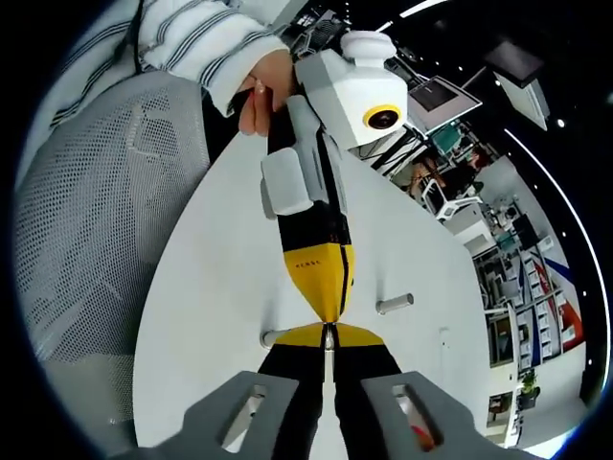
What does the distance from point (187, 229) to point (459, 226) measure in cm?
367.5

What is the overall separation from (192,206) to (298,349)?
22.7 centimetres

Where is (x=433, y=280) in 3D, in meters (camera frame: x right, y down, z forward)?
(0.315, 0.126, 0.482)

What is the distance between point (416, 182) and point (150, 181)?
2084 mm

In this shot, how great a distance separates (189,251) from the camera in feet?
0.650

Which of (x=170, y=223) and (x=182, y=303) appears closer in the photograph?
(x=182, y=303)

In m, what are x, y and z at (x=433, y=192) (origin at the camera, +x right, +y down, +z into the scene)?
(1.160, -0.425, 1.777)

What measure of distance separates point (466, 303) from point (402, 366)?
512mm

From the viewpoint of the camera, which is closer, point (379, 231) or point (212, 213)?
point (212, 213)

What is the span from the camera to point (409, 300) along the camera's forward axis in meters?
0.276

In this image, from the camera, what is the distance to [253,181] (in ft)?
0.980

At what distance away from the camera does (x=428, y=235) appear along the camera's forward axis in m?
0.592

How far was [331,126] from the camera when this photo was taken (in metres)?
0.123

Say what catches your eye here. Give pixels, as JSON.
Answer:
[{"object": "cotter pin", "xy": [328, 335]}]

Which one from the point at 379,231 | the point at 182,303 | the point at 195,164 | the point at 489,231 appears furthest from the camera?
the point at 489,231

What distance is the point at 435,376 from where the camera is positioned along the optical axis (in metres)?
0.320

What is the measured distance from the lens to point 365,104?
0.103 metres

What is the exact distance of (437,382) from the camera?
0.314 m
